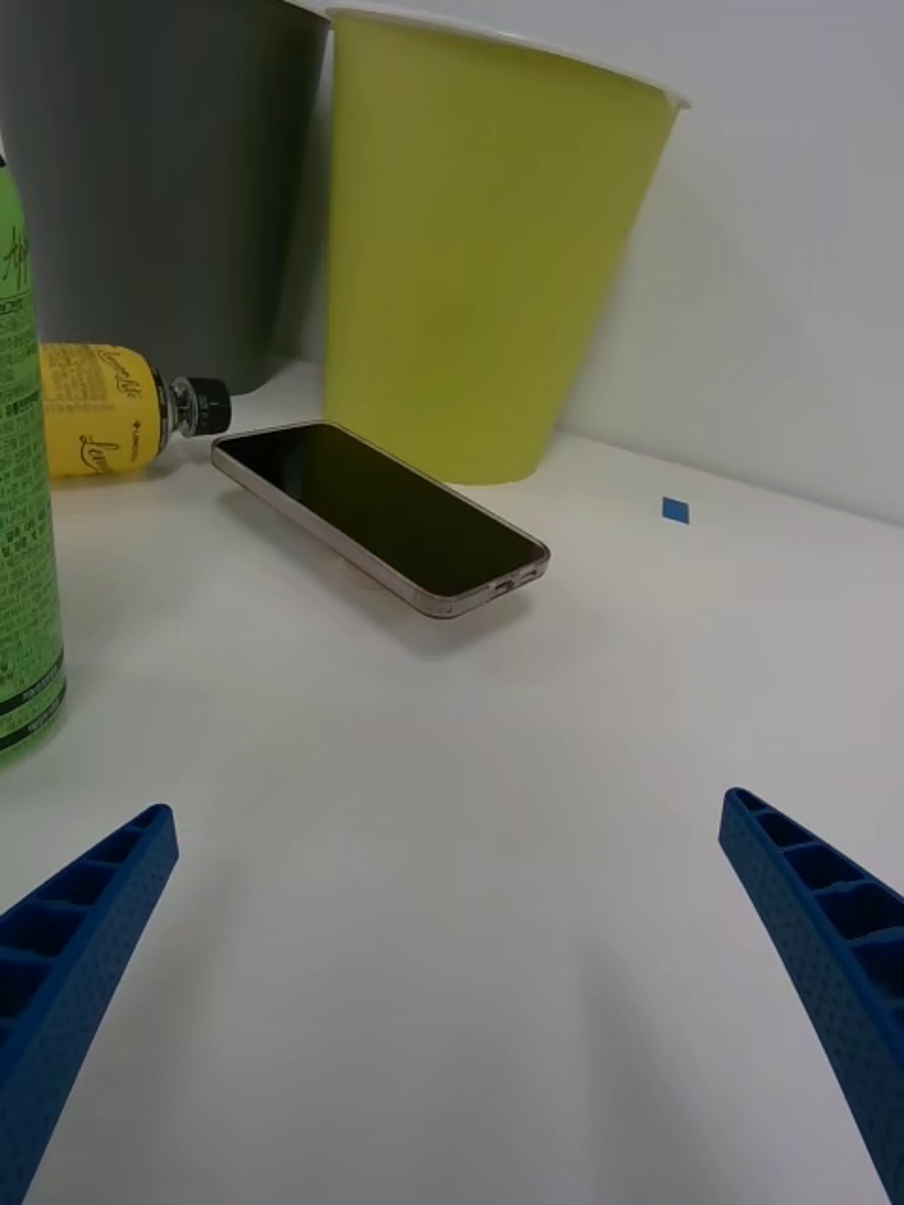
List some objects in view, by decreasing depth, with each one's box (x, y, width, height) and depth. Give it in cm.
small blue square: [663, 497, 26, 26]; 51.6 cm
dark gray bin: [0, 0, 328, 394]; 40.0 cm
yellow-green bin: [326, 6, 360, 478]; 37.1 cm
yellow bottle: [41, 345, 191, 133]; 34.9 cm
smartphone: [213, 422, 337, 196]; 32.0 cm

